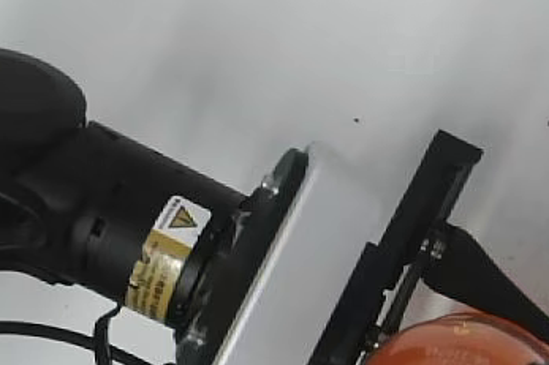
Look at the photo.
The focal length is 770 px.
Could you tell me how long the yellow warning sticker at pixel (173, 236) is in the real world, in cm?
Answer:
4.3 centimetres.
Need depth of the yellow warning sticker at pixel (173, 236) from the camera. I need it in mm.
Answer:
257 millimetres.
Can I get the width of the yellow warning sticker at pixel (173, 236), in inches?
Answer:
0.6 inches.
